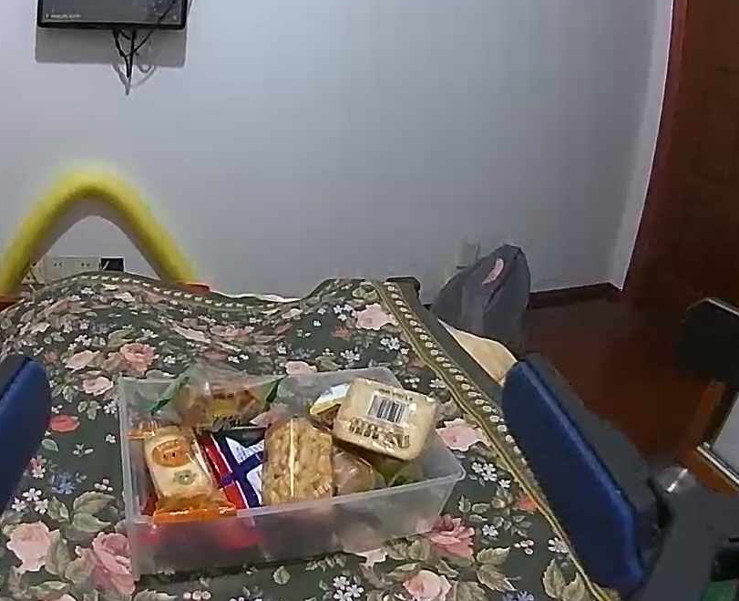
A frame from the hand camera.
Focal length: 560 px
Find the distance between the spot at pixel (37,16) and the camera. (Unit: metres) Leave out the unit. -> 1.068
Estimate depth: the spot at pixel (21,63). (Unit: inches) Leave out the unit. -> 45.5
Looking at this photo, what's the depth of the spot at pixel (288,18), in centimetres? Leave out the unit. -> 139.0
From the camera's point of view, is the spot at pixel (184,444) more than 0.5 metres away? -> No
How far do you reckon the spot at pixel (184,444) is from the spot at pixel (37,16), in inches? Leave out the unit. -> 49.0
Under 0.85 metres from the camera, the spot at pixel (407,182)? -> No
